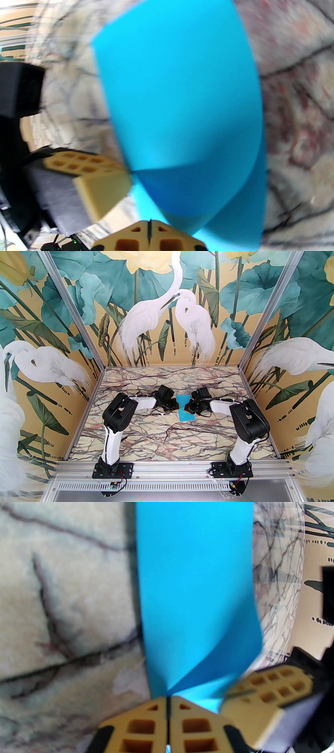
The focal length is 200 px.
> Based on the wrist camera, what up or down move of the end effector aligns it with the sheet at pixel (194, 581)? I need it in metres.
0.055 m up
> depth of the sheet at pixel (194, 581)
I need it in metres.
0.082 m
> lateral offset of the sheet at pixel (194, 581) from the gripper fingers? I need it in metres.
0.017 m to the right
